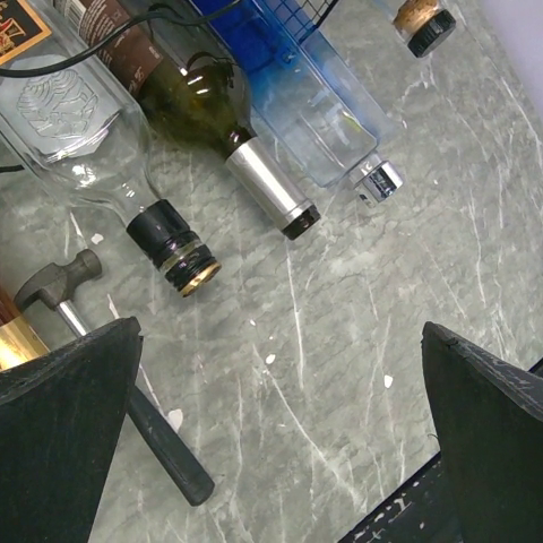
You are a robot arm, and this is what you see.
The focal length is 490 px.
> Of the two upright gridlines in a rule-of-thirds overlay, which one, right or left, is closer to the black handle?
Left.
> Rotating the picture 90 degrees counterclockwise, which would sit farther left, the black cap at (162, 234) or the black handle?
The black cap.
